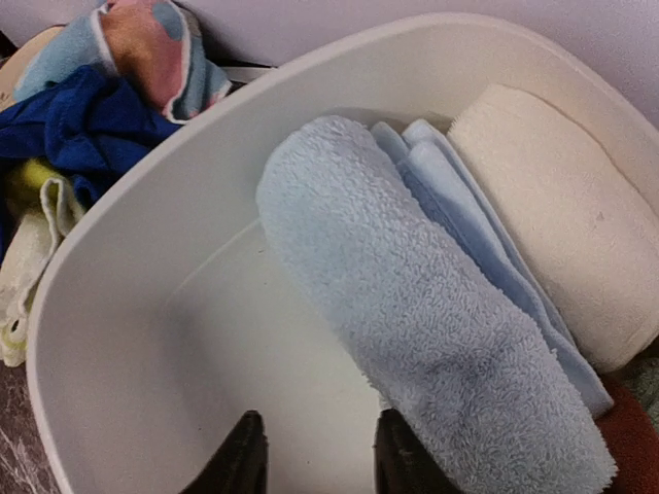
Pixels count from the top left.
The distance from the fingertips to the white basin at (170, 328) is 0.107 m.
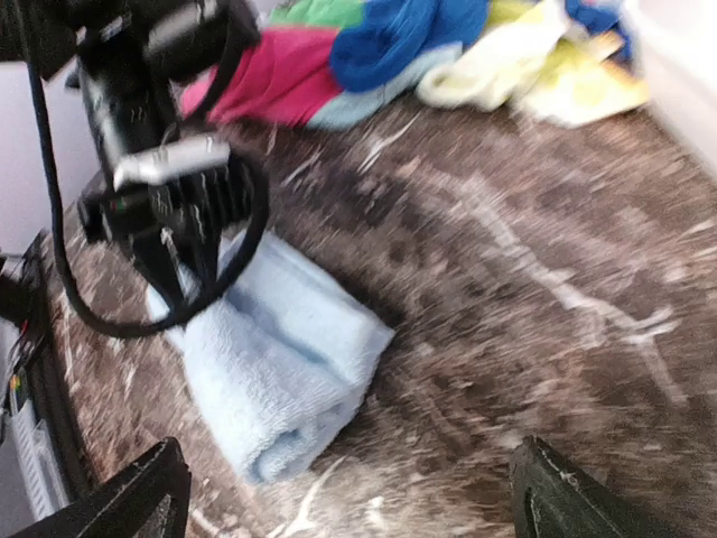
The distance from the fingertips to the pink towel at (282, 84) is 0.317 m.
